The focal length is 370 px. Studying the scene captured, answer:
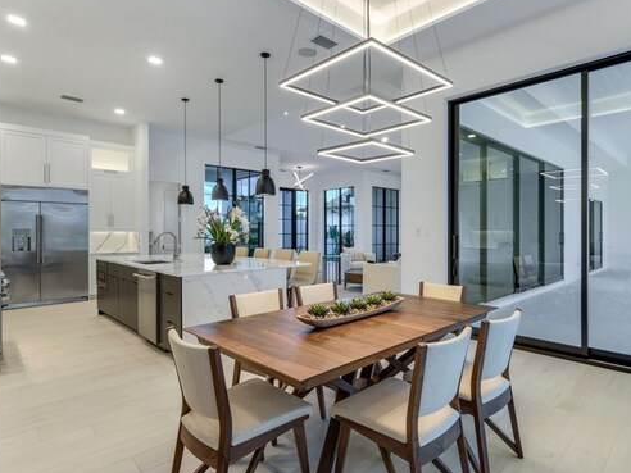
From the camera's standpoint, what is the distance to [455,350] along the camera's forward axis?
152cm

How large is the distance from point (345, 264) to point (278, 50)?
6.19 metres

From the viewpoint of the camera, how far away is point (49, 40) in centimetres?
435

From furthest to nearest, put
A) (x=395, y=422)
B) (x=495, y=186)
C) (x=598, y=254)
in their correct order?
(x=495, y=186)
(x=598, y=254)
(x=395, y=422)

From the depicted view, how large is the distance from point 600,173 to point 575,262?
882 mm

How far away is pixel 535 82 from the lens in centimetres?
372

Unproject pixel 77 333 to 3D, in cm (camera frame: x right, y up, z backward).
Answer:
(-284, -118, -481)

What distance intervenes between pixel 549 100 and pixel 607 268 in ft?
5.93

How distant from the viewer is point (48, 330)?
501cm

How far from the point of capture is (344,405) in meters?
1.75

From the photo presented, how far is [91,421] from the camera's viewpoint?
2675 millimetres

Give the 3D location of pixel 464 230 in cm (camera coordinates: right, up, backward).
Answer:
(184, 8, -442)

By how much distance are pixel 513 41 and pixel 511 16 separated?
0.30 m

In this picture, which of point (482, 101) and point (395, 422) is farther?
point (482, 101)

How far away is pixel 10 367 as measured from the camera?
373 centimetres

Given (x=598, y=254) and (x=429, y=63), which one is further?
(x=429, y=63)

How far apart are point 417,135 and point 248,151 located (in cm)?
576

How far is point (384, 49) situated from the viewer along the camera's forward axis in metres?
2.29

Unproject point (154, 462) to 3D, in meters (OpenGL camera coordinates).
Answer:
(-0.88, -1.25, -2.16)

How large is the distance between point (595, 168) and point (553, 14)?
154cm

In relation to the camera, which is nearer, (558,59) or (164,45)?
(558,59)

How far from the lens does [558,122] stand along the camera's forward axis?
3652 millimetres

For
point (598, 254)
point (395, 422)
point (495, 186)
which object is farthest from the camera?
point (495, 186)
